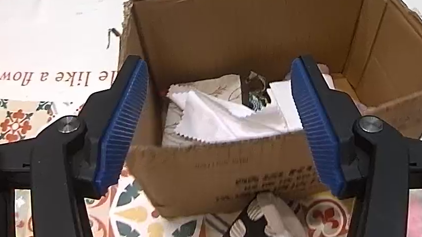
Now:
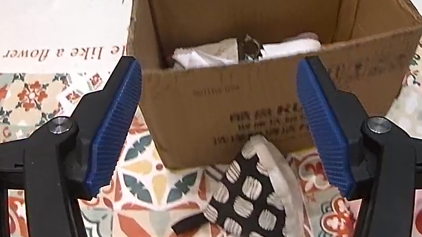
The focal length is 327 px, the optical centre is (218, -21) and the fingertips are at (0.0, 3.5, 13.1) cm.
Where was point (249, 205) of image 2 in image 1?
out of view
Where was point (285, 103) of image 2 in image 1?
[299, 166]
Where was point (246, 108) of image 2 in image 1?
[254, 173]
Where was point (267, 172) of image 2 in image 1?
[276, 235]
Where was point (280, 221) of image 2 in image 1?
out of view
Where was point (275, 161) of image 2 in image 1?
[284, 221]
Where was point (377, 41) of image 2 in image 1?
[408, 102]
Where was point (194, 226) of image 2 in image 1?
out of view
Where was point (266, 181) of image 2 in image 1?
out of view
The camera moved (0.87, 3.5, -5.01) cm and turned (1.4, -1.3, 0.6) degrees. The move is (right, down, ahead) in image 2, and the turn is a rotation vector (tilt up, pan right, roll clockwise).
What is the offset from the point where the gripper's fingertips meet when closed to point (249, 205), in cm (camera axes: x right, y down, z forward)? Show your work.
Match in image 1: out of view, so can't triangulate
Estimated depth ~ 22.2 cm
Right of the camera ~ 2.6 cm
Down from the camera ~ 18.7 cm
Offset = (right, down, depth) - fingertips = (2.6, 18.7, 22.2) - (0.0, 3.5, 13.1) = (2.6, 15.2, 9.1) cm
Between the fingers? no
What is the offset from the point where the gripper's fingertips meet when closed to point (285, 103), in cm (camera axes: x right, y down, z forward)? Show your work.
Match in image 1: (299, 166)
Lens distortion: too large to triangulate
Estimated depth ~ 23.7 cm
Right of the camera ~ 5.2 cm
Down from the camera ~ 9.6 cm
Offset = (right, down, depth) - fingertips = (5.2, 9.6, 23.7) - (0.0, 3.5, 13.1) = (5.2, 6.1, 10.6) cm
Between the fingers? no
